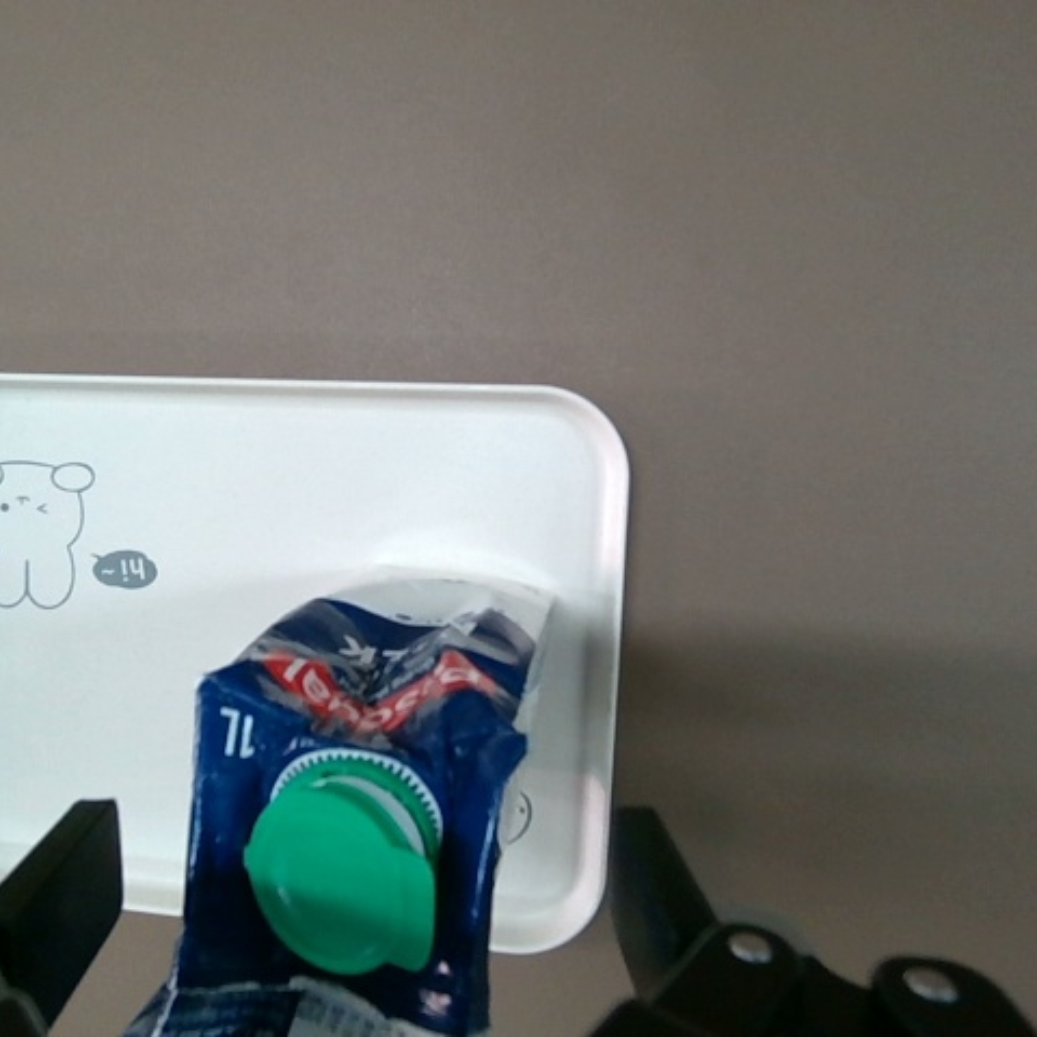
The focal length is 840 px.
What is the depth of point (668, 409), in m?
0.318
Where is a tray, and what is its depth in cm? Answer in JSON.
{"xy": [193, 506], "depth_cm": 34.1}
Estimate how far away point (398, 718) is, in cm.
14.5
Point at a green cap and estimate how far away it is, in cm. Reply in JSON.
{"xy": [342, 852], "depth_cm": 12.2}
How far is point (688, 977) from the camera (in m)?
0.100
